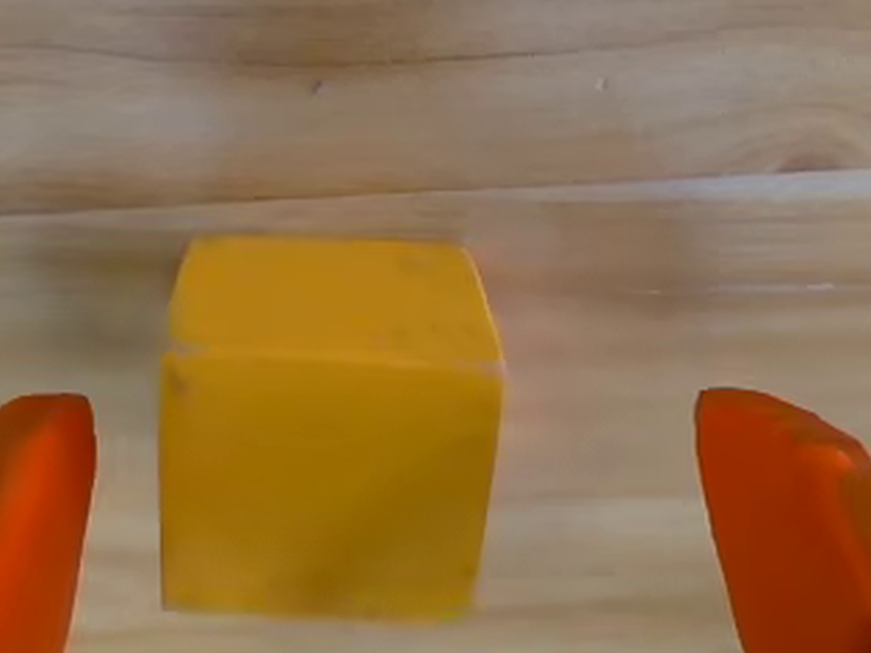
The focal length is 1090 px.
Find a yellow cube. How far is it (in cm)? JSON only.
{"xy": [333, 366], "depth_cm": 12.3}
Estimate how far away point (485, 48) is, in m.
0.145
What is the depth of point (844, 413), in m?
0.175
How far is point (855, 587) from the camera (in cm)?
10.7
